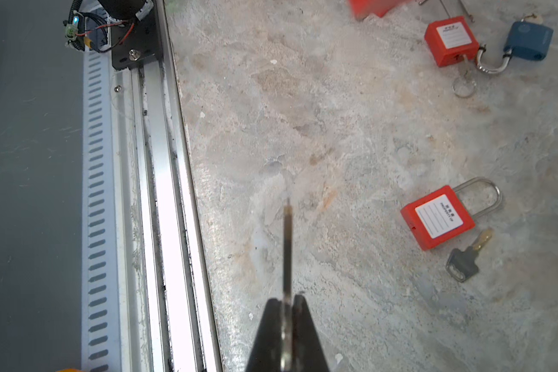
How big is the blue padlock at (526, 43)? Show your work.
Physical size ≈ 3.8 cm
Opposite edges: (522, 58), (534, 23)
Apparent size = √((534 − 522)² + (58 − 23)²) = 37 px
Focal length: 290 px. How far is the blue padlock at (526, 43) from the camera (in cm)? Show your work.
Depth = focal length × physical size / apparent size = 290 × 3.8 / 37 = 29.8 cm
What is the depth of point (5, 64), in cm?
44.3
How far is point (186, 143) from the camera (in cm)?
34.7
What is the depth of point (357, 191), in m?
0.291
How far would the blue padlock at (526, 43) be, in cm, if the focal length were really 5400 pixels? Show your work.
Depth = focal length × physical size / apparent size = 5400 × 3.8 / 37 = 554.6 cm
